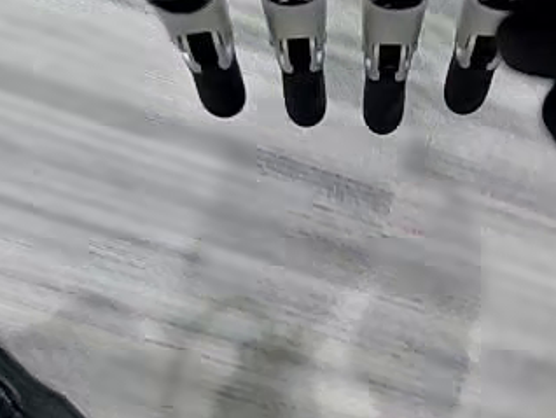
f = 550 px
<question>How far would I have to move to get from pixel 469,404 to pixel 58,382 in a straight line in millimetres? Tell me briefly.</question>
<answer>Going straight from pixel 469,404 to pixel 58,382 covers 449 mm.</answer>
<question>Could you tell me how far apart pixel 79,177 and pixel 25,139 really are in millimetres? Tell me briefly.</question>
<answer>Pixel 79,177 and pixel 25,139 are 65 mm apart.</answer>
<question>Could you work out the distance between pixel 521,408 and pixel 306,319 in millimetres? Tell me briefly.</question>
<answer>Measured point to point, pixel 521,408 and pixel 306,319 are 275 mm apart.</answer>
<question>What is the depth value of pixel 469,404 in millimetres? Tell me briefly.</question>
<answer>Pixel 469,404 sits 591 mm from the camera.</answer>
